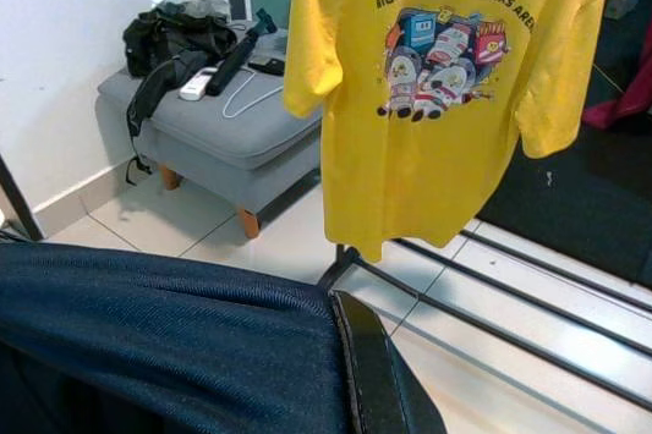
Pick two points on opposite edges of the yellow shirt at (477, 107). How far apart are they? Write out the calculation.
True span ~ 41.9 cm
Endpoints: (288, 107), (581, 107)
Span in the image = 581 - 288 = 293 px
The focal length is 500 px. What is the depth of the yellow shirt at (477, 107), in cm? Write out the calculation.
Depth = focal length * true span / span in the image = 500 * 41.9 / 293 = 71.5 cm
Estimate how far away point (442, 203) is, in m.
0.882
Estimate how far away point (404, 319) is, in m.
1.067
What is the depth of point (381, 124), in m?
0.756
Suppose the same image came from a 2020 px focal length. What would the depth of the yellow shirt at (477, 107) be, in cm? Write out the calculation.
Depth = focal length * true span / span in the image = 2020 * 41.9 / 293 = 288.9 cm
